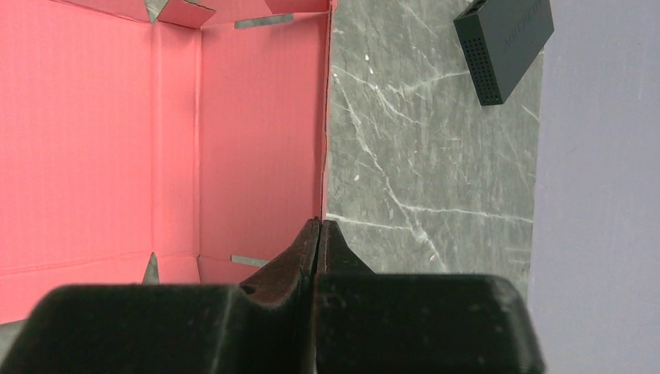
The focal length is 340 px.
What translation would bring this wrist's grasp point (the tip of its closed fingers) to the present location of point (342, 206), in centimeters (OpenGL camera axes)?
(1.1, 0.3, -11.4)

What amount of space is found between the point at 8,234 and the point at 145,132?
69mm

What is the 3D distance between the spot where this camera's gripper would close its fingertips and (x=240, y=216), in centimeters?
5.1

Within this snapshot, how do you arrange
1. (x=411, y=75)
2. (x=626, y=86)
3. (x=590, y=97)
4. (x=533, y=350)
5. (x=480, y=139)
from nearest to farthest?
(x=533, y=350) < (x=411, y=75) < (x=480, y=139) < (x=626, y=86) < (x=590, y=97)

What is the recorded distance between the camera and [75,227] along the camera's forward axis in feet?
0.51

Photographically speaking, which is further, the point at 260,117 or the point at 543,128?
the point at 543,128

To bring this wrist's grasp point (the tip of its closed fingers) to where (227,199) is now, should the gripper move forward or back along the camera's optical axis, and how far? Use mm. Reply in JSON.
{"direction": "forward", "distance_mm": 30}

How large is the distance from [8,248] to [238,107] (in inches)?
4.50

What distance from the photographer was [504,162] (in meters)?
0.43

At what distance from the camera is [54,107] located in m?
0.15

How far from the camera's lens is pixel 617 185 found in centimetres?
42.8

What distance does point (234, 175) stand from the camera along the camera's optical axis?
17.6cm

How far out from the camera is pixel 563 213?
18.95 inches

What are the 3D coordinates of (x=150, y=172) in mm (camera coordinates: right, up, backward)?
(-96, 7, -173)

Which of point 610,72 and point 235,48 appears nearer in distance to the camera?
point 235,48

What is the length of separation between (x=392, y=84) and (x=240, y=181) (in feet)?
0.55

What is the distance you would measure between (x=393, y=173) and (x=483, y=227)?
0.18 meters

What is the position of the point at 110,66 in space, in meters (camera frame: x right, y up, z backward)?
(-0.106, 0.056, -0.158)

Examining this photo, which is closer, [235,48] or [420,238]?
[235,48]

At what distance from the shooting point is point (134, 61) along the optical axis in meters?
0.16

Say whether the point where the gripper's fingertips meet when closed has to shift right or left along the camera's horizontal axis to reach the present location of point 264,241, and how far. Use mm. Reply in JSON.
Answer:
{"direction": "left", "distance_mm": 30}

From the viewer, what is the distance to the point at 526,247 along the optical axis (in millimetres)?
503

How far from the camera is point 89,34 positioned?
0.15 meters

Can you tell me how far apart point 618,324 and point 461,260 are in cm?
25.9

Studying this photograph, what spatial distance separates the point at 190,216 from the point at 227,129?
54mm

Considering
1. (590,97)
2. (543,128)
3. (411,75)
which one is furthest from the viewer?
(543,128)

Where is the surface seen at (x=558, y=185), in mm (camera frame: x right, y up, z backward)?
(319, 0, -481)
